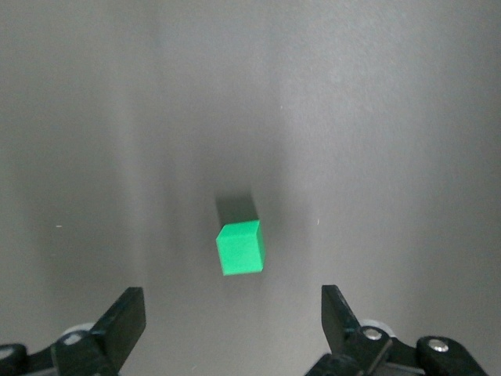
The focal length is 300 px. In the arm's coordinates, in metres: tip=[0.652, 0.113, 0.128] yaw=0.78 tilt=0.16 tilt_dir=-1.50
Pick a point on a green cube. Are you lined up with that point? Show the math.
Green cube: at (240, 247)
Spot straight below the gripper: (252, 240)
Error right in the picture ≈ -0.011 m
Error up in the picture ≈ -0.006 m
Picture right, in the arm's axes = (cos(yaw), sin(yaw)) = (cos(0.78), sin(0.78)) = (0.711, 0.703)
Picture up, in the arm's axes = (-sin(yaw), cos(yaw)) = (-0.703, 0.711)
Move = error right × picture right + error up × picture up = -0.011 × (0.711, 0.703) + (-0.006) × (-0.703, 0.711) = (-0.004, -0.012) m
New position = tip + move = (0.652, 0.113) + (-0.004, -0.012) = (0.648, 0.101) m
Distance to move = √((-0.004)² + (-0.012)²) = 0.013 m
Lined up (within 0.02 m)? 0.013 < 0.02, so yes
